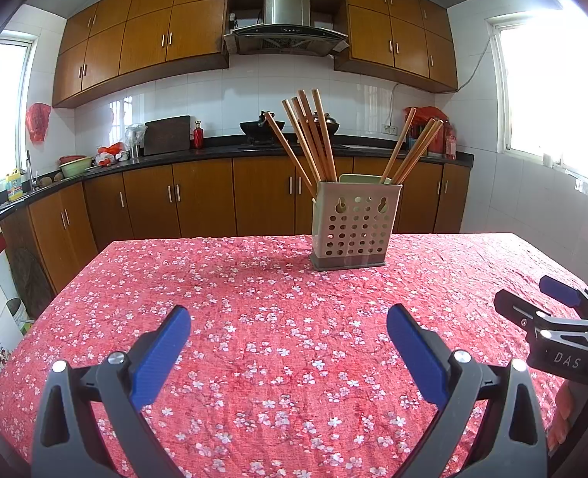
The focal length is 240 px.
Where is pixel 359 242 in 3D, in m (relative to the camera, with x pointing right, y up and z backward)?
(0.104, -0.005, -0.372)

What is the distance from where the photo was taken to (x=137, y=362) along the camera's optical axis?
2.39 inches

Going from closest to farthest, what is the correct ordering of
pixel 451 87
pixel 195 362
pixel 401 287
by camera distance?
pixel 195 362 → pixel 401 287 → pixel 451 87

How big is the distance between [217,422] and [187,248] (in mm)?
352

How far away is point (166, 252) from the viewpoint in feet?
1.371

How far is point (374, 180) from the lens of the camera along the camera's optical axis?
37.9 cm

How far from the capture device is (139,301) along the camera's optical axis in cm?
28.2

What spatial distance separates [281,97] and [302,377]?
199.9 centimetres

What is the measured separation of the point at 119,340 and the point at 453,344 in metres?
0.404

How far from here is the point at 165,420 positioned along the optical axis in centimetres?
13.7

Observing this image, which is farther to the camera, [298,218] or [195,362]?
[298,218]

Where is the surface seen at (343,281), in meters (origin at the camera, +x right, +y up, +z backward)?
(0.076, -0.064, -0.356)

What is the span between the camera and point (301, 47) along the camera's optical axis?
1426 mm

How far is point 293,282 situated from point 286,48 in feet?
6.197

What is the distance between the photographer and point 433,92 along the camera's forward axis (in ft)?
5.916

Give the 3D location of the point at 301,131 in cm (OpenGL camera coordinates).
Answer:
(0.9, 13.6, -28.1)

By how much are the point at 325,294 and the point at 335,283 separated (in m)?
0.030

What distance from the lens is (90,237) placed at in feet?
4.238

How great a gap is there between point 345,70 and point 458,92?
3.621 feet

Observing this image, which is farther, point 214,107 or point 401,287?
point 214,107

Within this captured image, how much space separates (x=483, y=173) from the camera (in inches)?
57.78

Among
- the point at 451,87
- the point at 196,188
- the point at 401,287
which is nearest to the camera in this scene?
the point at 401,287

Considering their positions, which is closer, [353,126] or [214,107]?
[214,107]
